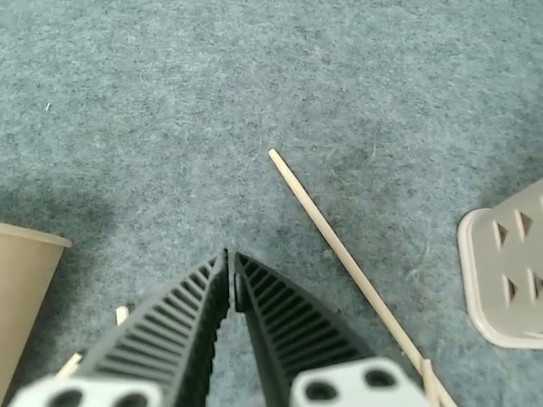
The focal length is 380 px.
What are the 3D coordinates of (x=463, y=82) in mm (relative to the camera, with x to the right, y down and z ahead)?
(114, -68, 221)

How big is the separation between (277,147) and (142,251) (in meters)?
0.085

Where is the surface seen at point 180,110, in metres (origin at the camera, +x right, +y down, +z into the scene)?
(-0.044, -0.048, 0.203)

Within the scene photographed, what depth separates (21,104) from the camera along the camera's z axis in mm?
199

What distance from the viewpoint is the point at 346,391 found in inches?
2.81

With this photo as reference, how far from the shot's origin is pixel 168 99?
205 millimetres

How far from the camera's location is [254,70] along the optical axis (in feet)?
0.700

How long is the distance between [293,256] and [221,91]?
9.6 centimetres

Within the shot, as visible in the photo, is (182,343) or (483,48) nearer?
(182,343)

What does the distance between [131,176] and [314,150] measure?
0.095 m

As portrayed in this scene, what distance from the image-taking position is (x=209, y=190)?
0.638ft

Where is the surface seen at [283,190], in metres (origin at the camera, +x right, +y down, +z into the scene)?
(0.010, -0.006, 0.197)

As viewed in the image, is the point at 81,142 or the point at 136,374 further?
the point at 81,142

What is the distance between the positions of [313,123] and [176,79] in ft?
0.255

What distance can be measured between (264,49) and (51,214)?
0.462 ft

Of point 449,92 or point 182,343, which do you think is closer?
point 182,343

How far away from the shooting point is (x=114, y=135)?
19.8 cm

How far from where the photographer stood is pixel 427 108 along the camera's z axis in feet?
0.708

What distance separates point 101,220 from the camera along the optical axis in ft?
0.612

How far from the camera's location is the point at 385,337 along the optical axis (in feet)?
0.601
